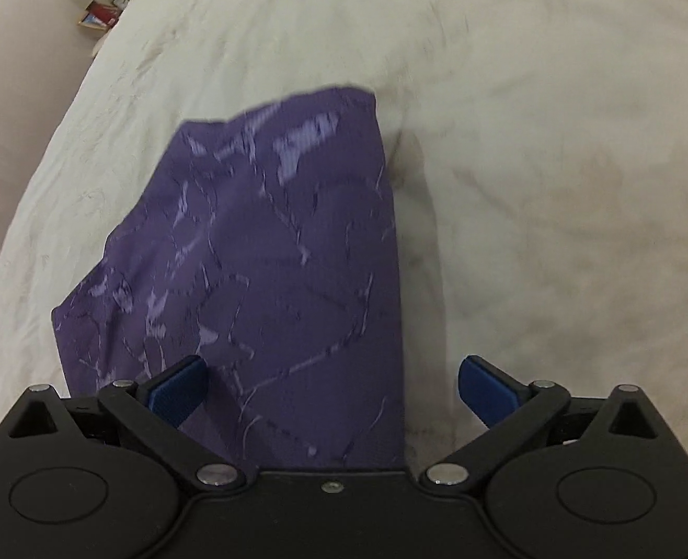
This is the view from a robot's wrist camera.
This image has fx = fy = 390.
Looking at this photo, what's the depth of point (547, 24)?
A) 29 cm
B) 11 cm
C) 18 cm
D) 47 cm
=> C
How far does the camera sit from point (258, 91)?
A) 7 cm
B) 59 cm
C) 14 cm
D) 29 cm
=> D
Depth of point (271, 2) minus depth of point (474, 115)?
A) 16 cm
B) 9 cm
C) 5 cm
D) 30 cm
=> A
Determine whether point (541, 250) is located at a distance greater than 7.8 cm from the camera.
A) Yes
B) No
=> A
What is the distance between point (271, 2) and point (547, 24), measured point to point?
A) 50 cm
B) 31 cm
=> B
